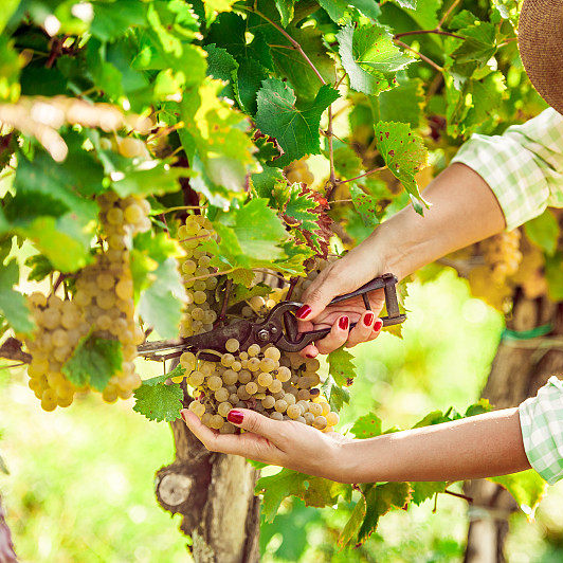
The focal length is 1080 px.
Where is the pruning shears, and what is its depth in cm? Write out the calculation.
Pixel: (273, 327)
Edge pixels: (142, 355), (396, 297)
Size in the image = √((396 - 142)² + (355 - 297)²) = 261 px
Physical size ≈ 23.0 cm
Distance from the camera = focal length × physical size / size in the image = 1080 × 23.0 / 261 = 95.2 cm
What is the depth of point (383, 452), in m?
0.99
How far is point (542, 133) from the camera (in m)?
1.19
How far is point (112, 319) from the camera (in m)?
0.75
